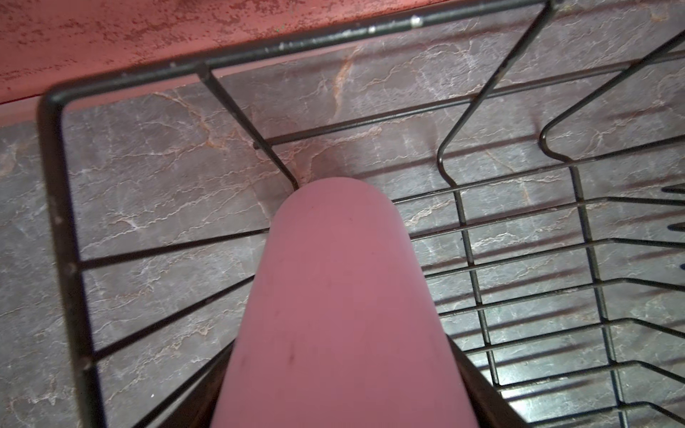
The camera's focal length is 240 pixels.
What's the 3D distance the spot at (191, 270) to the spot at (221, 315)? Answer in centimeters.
About 4 cm.

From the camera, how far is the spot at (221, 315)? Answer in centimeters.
Estimated at 18 cm.

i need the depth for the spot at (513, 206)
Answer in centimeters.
It's about 18 cm away.

